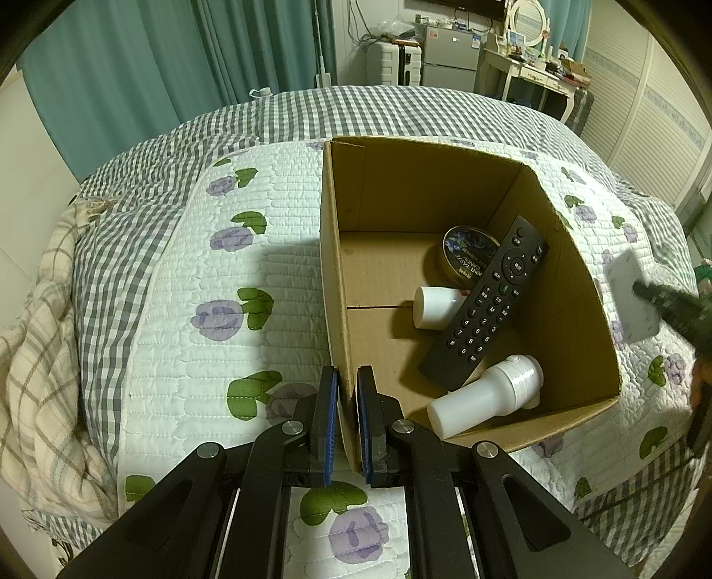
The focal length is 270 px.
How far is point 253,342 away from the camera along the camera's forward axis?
0.669 ft

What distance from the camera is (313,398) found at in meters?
0.10

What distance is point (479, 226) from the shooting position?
0.26m

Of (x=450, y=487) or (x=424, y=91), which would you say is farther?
(x=424, y=91)

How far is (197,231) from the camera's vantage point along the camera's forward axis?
0.27 metres

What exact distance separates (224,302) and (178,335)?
50 millimetres

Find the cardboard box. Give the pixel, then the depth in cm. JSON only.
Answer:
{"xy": [332, 276], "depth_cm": 14.4}

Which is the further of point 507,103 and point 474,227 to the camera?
point 507,103

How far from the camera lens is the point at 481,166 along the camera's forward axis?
0.20 metres

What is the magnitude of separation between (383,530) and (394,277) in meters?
0.21

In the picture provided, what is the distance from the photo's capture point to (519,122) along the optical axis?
0.44 metres

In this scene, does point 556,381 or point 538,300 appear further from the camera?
point 538,300

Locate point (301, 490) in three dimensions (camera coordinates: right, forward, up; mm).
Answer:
(-27, 142, -116)

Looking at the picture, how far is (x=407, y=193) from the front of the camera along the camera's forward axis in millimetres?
227

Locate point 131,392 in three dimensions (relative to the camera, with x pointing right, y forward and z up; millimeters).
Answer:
(-165, 156, -68)

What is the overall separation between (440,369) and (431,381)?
11mm

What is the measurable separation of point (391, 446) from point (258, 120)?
56.1 centimetres

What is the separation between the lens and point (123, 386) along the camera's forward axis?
161 mm
